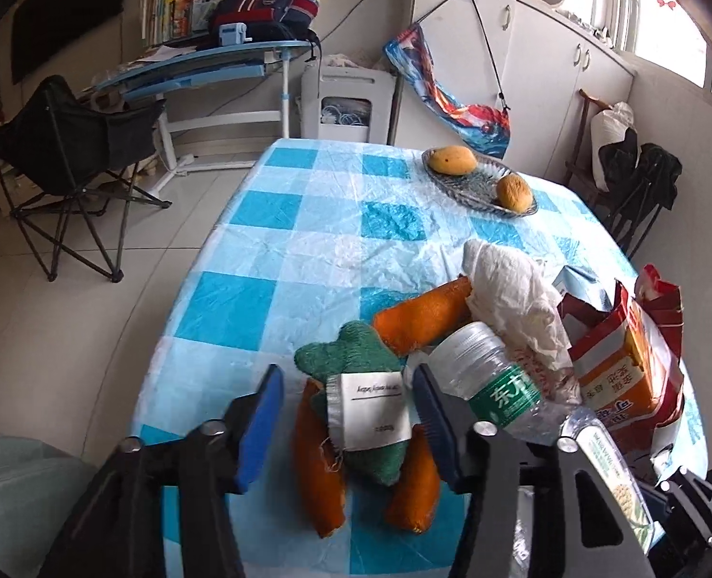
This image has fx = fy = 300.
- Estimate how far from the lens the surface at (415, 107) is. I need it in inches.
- 38.3 in.
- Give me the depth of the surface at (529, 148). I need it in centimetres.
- It's roughly 106.1 cm from the lens.
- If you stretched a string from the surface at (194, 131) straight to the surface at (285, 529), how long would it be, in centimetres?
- 158.7 cm
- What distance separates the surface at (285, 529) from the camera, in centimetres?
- I'd estimate 9.1 cm.
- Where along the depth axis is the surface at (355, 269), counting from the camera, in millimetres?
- Approximately 203 mm.
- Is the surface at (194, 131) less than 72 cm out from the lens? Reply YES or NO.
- NO
